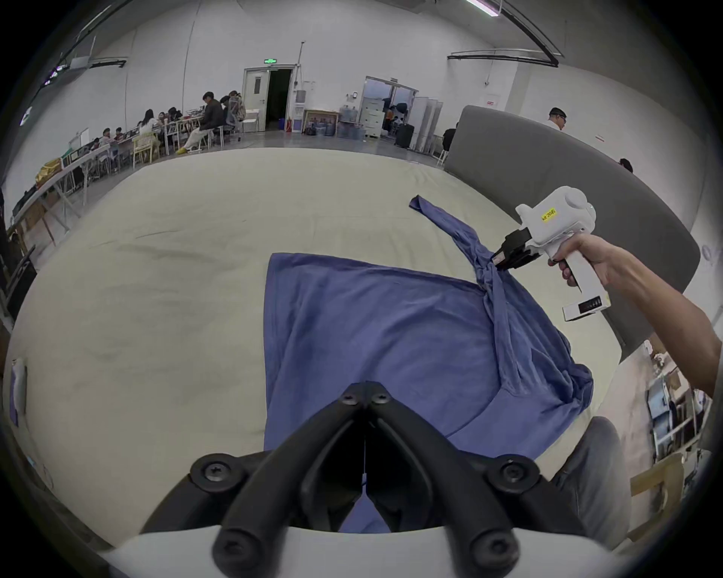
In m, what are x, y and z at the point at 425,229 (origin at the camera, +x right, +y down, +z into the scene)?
(0.156, -0.147, 0.495)

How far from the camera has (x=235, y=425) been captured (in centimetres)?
15.3

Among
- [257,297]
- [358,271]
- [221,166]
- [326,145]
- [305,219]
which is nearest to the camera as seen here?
[257,297]

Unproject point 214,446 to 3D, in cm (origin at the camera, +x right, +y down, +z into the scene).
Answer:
(-13.7, 14.5, 13.2)

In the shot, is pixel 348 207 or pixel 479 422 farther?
pixel 348 207

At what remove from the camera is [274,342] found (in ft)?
0.733

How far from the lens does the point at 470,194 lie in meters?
0.910

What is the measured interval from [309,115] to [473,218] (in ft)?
20.512

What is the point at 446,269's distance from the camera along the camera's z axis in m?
0.391

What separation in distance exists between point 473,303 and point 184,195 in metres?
0.765

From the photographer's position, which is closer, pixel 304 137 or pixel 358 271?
pixel 358 271

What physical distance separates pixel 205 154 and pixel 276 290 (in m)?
1.192

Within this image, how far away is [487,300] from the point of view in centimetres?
33.0

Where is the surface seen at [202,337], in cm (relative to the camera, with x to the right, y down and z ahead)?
(-18.9, 5.7, 20.5)

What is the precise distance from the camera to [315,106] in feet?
15.003

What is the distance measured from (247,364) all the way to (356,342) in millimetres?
125

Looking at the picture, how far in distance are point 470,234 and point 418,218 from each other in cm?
14.7

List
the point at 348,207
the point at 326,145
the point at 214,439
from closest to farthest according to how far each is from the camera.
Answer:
the point at 214,439 < the point at 348,207 < the point at 326,145

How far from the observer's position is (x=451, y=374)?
23.3cm

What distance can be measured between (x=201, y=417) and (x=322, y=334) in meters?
0.165

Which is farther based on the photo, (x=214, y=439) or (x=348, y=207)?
(x=348, y=207)

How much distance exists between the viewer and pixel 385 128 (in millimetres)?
6189

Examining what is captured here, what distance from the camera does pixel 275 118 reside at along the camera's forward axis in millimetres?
4887
